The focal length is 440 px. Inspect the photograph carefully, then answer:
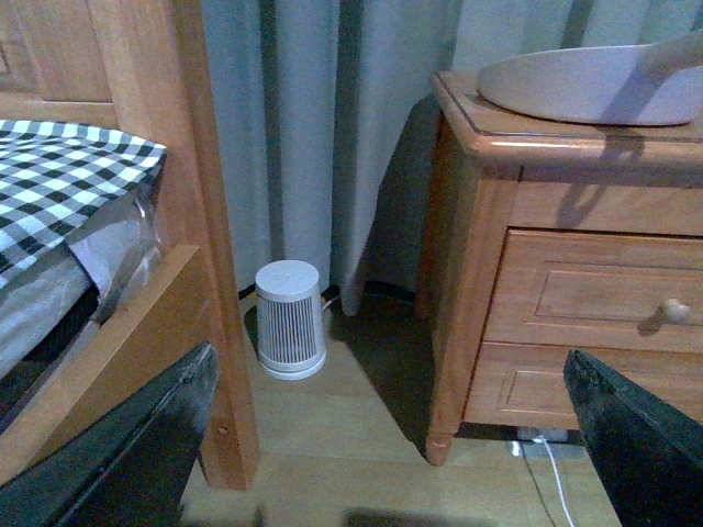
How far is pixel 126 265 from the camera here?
12.62 inches

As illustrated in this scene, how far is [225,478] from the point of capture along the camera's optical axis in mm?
577

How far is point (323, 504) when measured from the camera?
2.031 ft

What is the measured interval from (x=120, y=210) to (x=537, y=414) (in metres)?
0.52

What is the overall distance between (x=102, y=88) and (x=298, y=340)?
0.54 meters

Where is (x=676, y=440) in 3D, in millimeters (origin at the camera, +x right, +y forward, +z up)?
(54, 71, -28)

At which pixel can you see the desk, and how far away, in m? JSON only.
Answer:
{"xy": [582, 210], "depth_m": 0.405}

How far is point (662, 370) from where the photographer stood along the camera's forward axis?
0.49m

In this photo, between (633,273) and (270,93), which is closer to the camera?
(633,273)

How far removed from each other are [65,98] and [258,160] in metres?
0.49

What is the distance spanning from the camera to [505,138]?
1.234 feet

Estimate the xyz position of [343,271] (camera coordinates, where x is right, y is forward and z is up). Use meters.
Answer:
(-0.016, 0.913, -0.004)

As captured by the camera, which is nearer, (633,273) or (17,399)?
(17,399)

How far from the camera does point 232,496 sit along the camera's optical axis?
2.042 ft

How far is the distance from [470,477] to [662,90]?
0.55m

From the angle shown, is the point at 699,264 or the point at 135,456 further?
the point at 699,264

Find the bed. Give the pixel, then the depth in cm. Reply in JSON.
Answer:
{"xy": [66, 187], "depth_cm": 27.9}

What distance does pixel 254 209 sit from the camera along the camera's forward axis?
2.834 ft

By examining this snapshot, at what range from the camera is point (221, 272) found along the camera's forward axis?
45.2 cm
